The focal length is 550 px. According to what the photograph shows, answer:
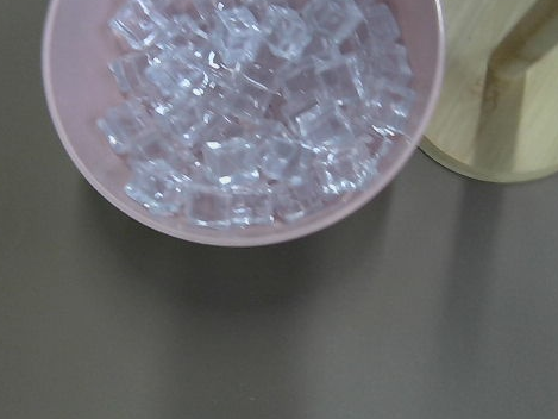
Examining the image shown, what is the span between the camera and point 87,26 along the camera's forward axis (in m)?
0.30

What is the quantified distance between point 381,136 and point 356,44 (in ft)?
0.19

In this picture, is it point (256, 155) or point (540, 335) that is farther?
point (540, 335)

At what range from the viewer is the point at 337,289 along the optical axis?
353 millimetres

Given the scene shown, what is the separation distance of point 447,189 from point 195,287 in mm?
175

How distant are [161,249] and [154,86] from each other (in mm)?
107

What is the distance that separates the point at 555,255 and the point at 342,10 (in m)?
0.20

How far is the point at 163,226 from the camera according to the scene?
10.40 inches

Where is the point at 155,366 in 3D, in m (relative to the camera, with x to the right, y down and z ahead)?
(-0.079, 0.101, 0.357)

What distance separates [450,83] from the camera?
347mm

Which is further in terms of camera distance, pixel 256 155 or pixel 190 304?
pixel 190 304

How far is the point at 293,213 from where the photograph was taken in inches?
11.44

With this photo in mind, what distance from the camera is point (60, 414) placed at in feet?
1.18

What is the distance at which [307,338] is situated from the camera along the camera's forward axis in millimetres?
352

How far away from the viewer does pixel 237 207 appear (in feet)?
0.96

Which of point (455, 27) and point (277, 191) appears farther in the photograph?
point (455, 27)

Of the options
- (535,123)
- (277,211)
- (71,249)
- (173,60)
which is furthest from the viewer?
(71,249)

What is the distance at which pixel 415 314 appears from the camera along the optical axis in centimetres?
34.8

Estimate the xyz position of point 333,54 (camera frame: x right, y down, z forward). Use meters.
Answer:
(0.031, -0.087, 0.307)

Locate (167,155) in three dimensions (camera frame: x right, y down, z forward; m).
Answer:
(-0.062, -0.030, 0.305)

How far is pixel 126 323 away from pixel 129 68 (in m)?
0.16

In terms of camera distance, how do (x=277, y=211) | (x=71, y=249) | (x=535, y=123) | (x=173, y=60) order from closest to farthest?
(x=277, y=211) → (x=173, y=60) → (x=535, y=123) → (x=71, y=249)

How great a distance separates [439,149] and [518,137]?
0.161 ft
